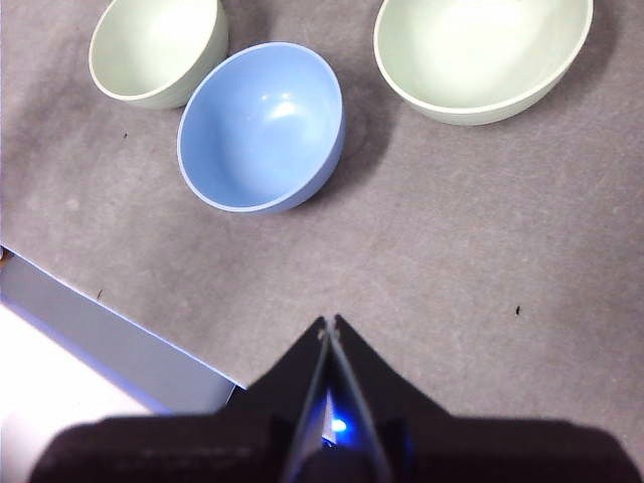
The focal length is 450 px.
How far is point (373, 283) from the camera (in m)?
0.332
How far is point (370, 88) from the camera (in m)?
0.379
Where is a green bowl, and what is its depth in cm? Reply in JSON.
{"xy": [483, 53], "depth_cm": 34.9}
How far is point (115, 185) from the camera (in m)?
0.443
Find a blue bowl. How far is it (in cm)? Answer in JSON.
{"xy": [261, 127], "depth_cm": 39.3}
